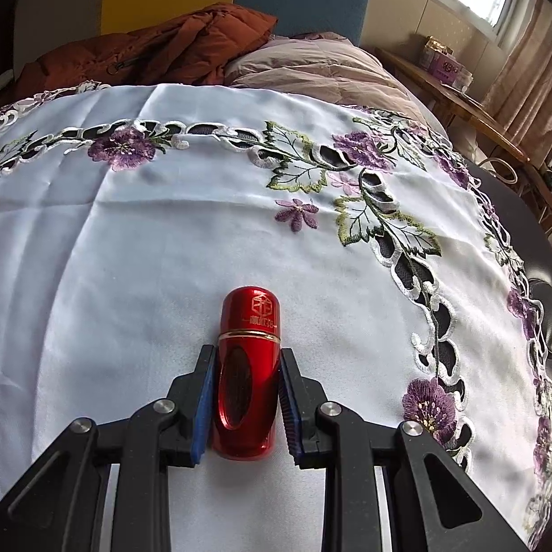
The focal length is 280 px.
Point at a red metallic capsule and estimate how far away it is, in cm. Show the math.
Location: (248, 347)
Edges: (218, 371), (277, 375)
Size in pixels = √((277 − 218)² + (375 − 371)²) = 59 px
Real size ≈ 2.4 cm
Distance = focal length × real size ÷ size in pixels = 280 × 2.4 ÷ 59 = 11.4 cm
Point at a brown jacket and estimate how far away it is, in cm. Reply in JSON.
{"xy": [149, 57], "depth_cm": 36.4}
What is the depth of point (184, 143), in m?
0.189
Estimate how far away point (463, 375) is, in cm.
12.8
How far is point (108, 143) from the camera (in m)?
0.182
